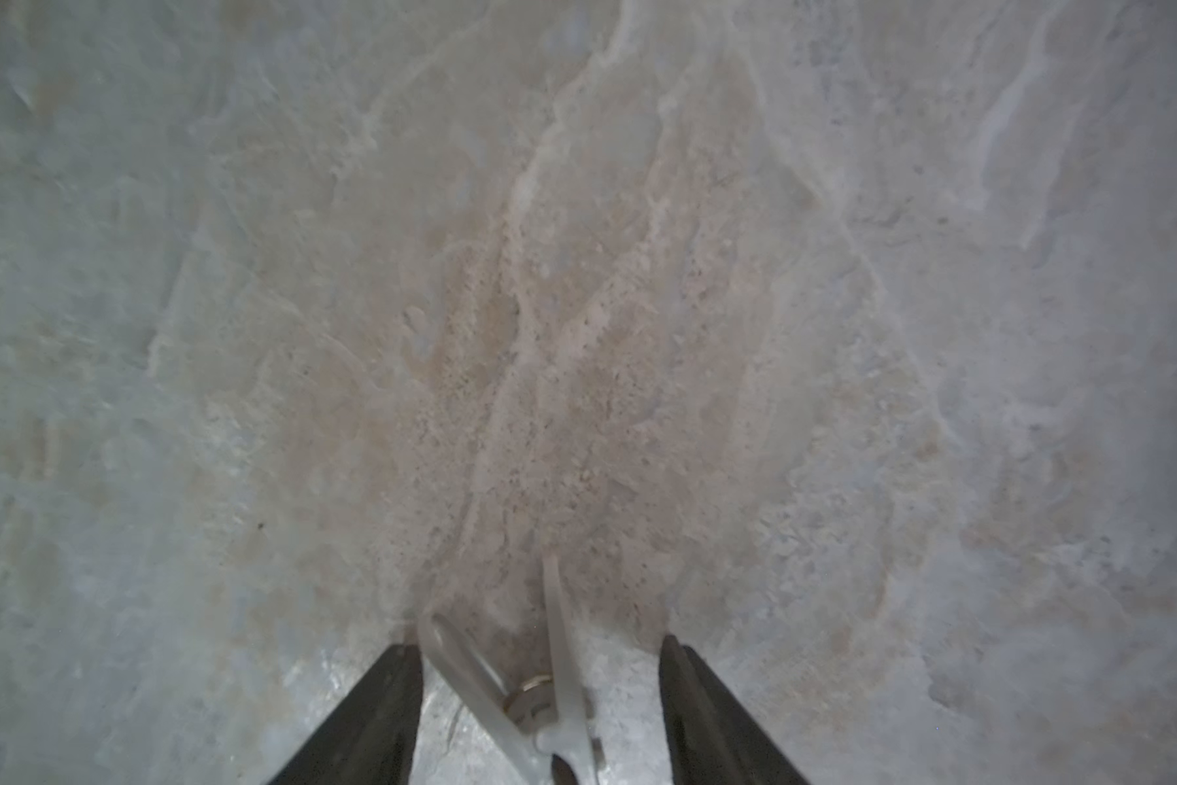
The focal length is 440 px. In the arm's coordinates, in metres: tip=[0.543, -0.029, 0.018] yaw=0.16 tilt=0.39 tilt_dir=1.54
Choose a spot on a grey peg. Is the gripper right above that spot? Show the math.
Grey peg: at (560, 653)
Spot straight below the gripper: (546, 655)
Error right in the image ≈ 0.003 m
Error up in the image ≈ 0.001 m
Image right, in the arm's axes = (cos(yaw), sin(yaw)) = (cos(0.16), sin(0.16)) = (0.987, 0.159)
Image up, in the arm's axes = (-sin(yaw), cos(yaw)) = (-0.159, 0.987)
Move = error right · image right + error up · image up = 0.003 · (0.987, 0.159) + 0.001 · (-0.159, 0.987) = (0.003, 0.001) m
Goal = tip + move = (0.543, -0.029) + (0.003, 0.001) = (0.546, -0.028) m
Distance to move = √(0.003² + 0.001²) = 0.003 m
Lined up (within 0.02 m)? 0.003 < 0.02, so yes
